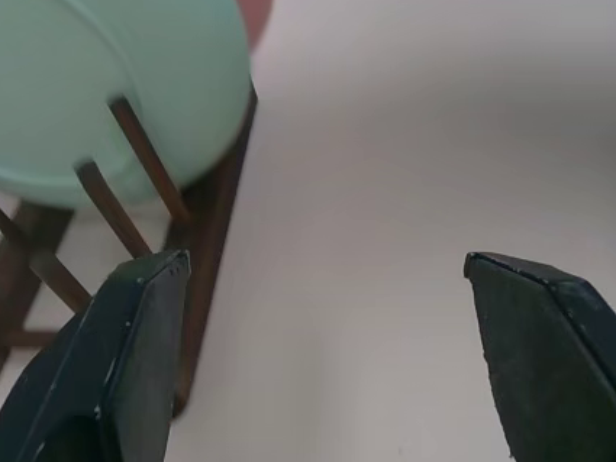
The spot at pixel (218,233) or the spot at pixel (68,128): which one is farther away from the camera? the spot at pixel (218,233)
Tell me: the spot at pixel (119,5) or the spot at pixel (196,364), which is nearer the camera? the spot at pixel (119,5)
If I'm looking through this camera, how far away is the spot at pixel (332,377)? Measure in inches. No need to be exact. 9 inches
What depth does the camera see the spot at pixel (2,213) at? Measure in inches. No need to be exact. 10 inches
how far the spot at pixel (68,128) from the spot at pixel (218,233)
Measure in inches. No need to be exact. 3 inches
